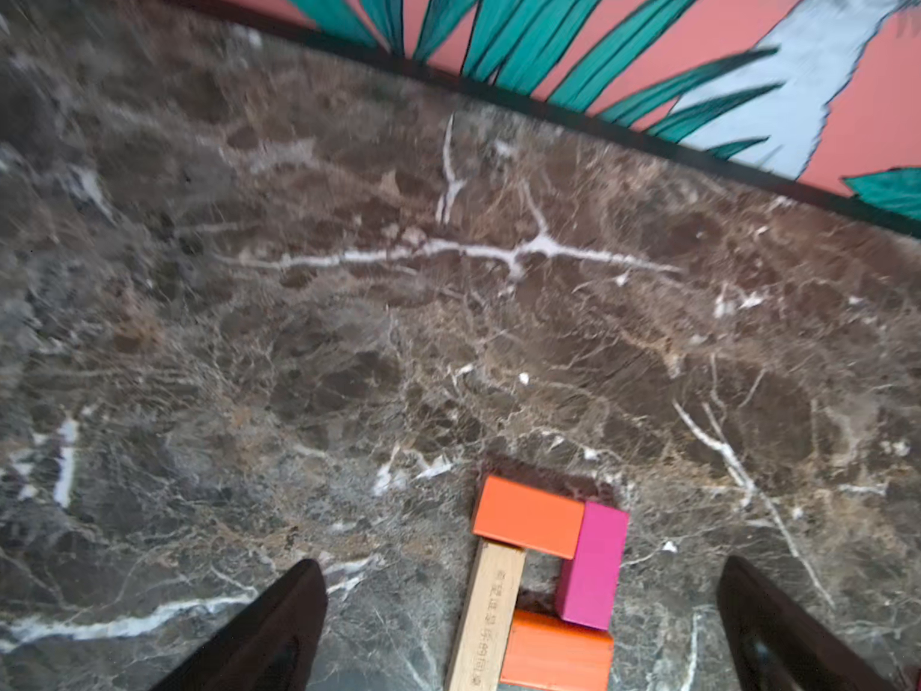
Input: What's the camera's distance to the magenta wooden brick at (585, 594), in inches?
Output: 8.9 inches.
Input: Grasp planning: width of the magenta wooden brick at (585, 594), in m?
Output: 0.031 metres.
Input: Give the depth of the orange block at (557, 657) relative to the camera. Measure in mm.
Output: 217 millimetres.
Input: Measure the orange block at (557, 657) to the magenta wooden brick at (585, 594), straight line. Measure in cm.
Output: 3.2 centimetres.
